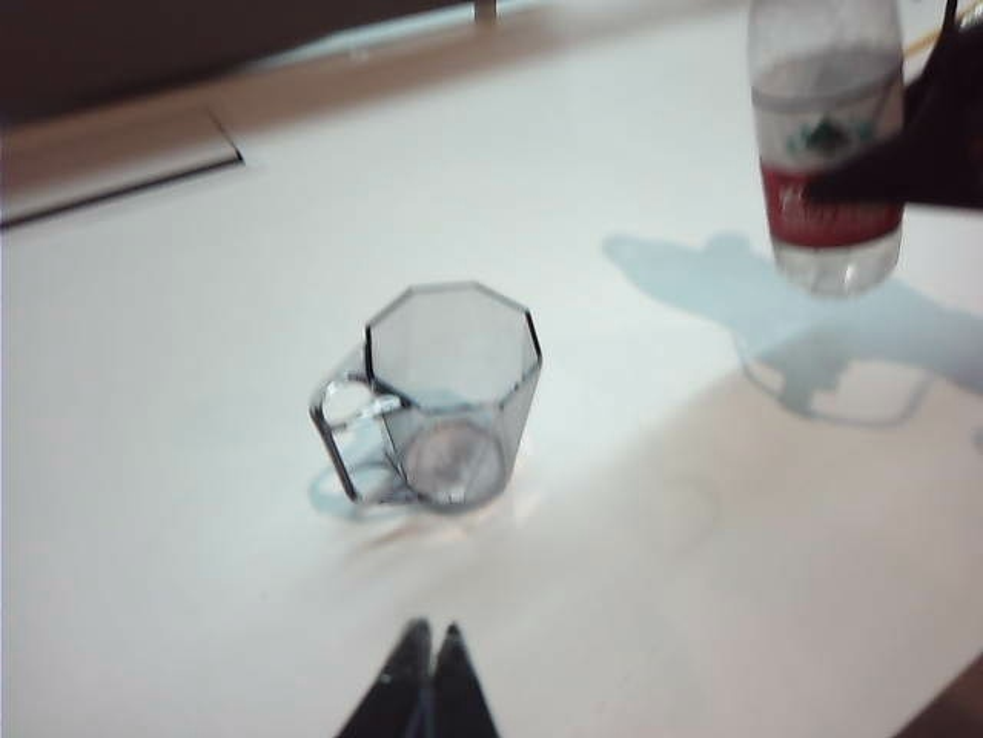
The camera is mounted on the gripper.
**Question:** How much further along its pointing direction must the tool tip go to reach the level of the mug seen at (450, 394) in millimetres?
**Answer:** 271 millimeters

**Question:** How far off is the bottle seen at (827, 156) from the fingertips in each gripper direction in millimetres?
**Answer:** right by 159 millimeters, then up by 8 millimeters, then forward by 275 millimeters

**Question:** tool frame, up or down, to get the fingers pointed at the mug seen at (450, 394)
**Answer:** down

